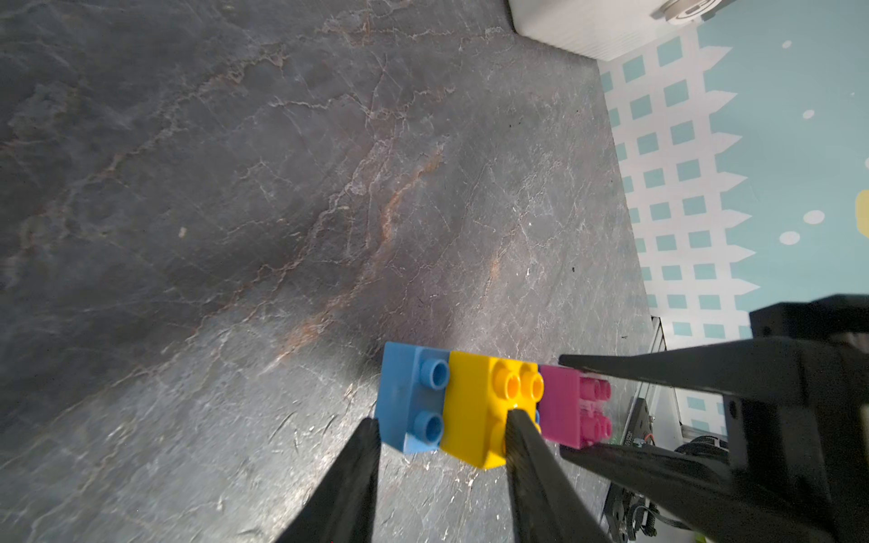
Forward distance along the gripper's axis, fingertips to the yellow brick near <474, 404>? 0.7 cm
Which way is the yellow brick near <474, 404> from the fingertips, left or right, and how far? right 1.2 cm
